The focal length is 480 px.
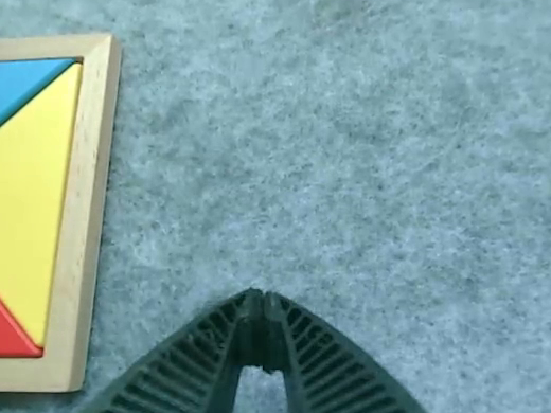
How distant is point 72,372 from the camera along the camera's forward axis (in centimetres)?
14.1

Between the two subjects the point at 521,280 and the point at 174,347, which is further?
the point at 521,280

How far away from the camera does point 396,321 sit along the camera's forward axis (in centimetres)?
13.9

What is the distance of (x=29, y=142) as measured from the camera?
0.161 meters

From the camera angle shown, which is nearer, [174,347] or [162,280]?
[174,347]

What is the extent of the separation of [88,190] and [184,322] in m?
0.052

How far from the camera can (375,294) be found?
0.466ft

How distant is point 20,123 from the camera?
163 millimetres

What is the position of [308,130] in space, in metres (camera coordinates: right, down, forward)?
(0.011, -0.025, 0.158)

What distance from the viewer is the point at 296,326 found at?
11.0cm

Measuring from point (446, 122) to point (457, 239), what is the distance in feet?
0.126

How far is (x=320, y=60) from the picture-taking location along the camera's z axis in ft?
0.540

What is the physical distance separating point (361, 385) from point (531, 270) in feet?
0.248

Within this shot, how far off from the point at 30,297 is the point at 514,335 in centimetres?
14.2

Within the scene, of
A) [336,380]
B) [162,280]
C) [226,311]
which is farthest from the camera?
[162,280]

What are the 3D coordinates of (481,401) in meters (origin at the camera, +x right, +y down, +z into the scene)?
(0.057, 0.054, 0.129)

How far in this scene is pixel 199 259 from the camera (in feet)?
0.498

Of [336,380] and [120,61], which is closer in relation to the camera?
[336,380]

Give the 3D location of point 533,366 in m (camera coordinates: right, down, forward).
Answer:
(0.072, 0.045, 0.130)

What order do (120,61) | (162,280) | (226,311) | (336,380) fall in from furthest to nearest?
(120,61)
(162,280)
(226,311)
(336,380)

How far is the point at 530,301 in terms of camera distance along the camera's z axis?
135 millimetres

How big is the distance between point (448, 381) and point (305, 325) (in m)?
0.051

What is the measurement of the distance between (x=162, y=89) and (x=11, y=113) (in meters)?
0.050
